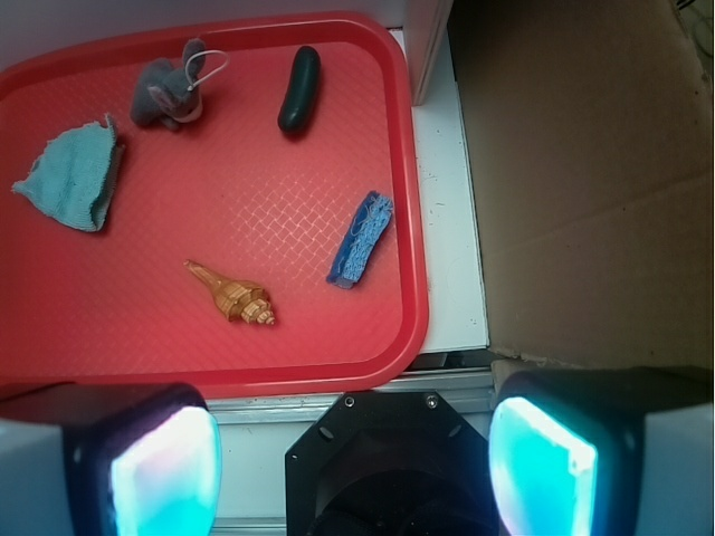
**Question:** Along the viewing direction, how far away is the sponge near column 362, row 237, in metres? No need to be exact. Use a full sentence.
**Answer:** Relative to the camera, the sponge near column 362, row 237 sits at a depth of 0.30 m.

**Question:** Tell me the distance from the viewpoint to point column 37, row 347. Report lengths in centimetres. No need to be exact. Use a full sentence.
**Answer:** The camera sees point column 37, row 347 at a depth of 30 cm.

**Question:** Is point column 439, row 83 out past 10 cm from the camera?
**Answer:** yep

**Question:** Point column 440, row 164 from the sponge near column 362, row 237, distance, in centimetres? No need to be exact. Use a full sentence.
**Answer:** A straight line from point column 440, row 164 to the sponge near column 362, row 237 would be 10 cm long.

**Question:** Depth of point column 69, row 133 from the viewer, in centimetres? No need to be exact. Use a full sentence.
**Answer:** Relative to the camera, point column 69, row 133 sits at a depth of 31 cm.

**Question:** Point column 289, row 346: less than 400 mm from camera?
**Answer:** yep

